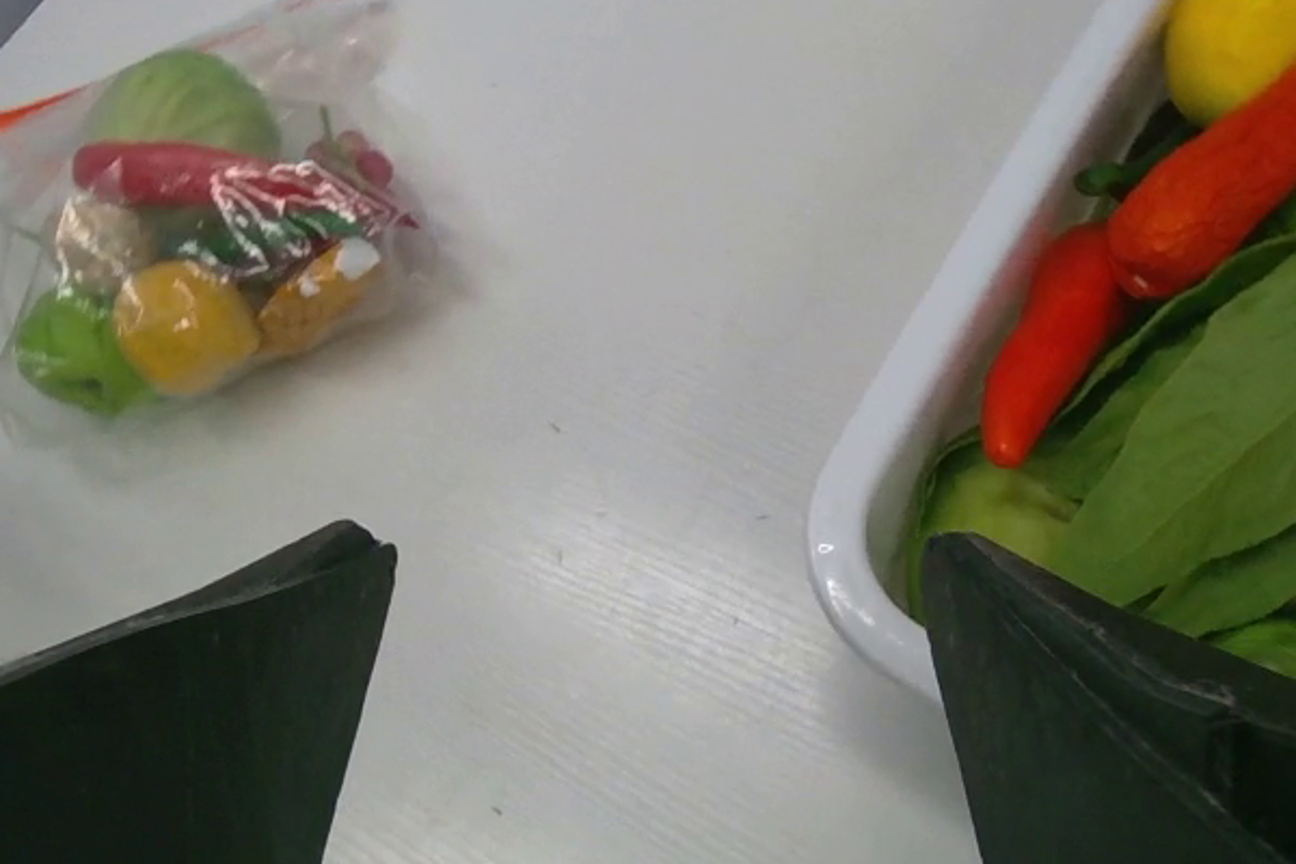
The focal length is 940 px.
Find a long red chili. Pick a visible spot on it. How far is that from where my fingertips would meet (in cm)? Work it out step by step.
Where the fingertips would meet: at (651, 544), depth ≈ 14.9 cm
Long red chili: at (1076, 305), depth ≈ 30.5 cm
Forward = object depth - fingertip depth = 30.5 - 14.9 = 15.6 cm
Right of the fingertips ≈ 13.7 cm
Down from the fingertips ≈ -5.9 cm
Distance = sqrt(forward^2 + right^2 + down^2) = sqrt(15.6^2 + 13.7^2 + (-5.9)^2) = 21.6 cm
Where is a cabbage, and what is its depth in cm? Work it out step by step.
Position in the image: (180, 98)
Edges: (103, 92), (269, 107)
Apparent size = sqrt((269 - 103)^2 + (107 - 92)^2) = 167 px
Physical size ≈ 8.6 cm
Distance = focal length * physical size / apparent size = 940 * 8.6 / 167 = 48.4 cm
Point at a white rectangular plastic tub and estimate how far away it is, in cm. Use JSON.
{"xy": [919, 407], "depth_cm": 26.5}
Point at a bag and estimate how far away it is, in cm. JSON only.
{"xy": [186, 208], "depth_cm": 43.7}
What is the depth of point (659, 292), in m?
0.46
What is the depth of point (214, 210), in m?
0.44
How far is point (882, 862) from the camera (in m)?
0.35
